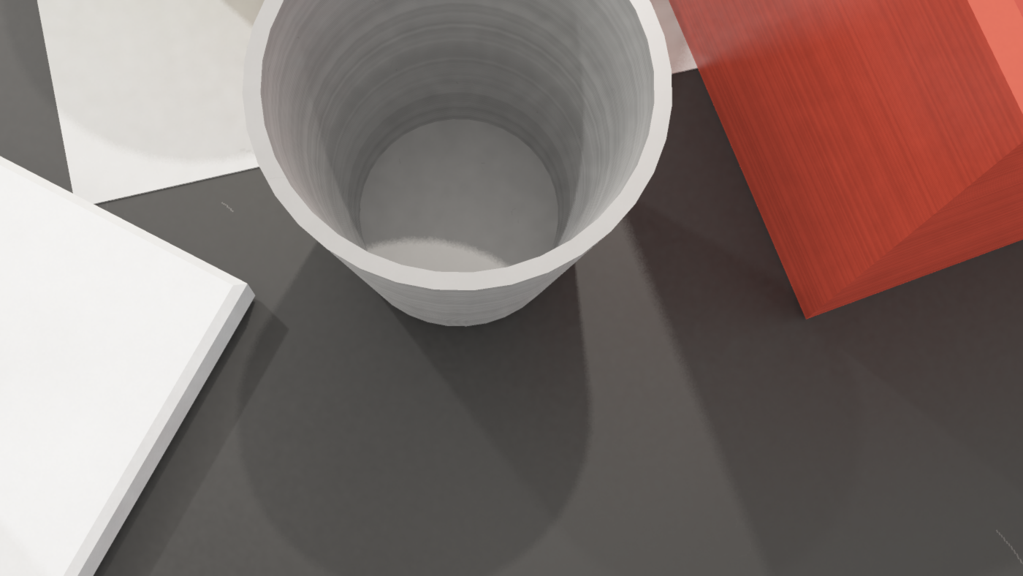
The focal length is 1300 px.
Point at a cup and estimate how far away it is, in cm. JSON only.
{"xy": [457, 137], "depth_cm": 29.7}
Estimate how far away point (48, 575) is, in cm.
26.1
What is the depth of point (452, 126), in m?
0.298
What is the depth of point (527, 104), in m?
0.282
